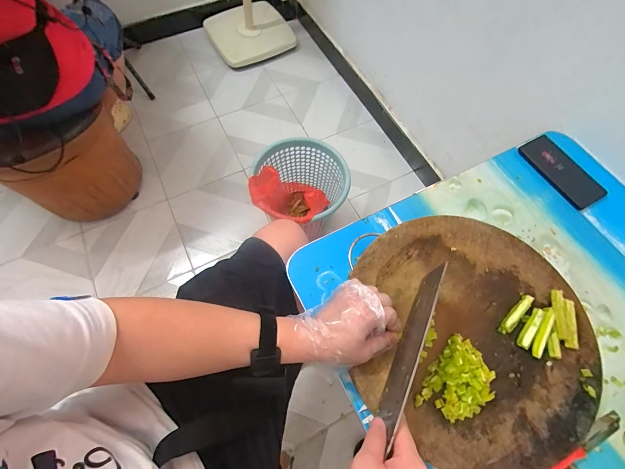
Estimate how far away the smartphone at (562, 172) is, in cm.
57.8
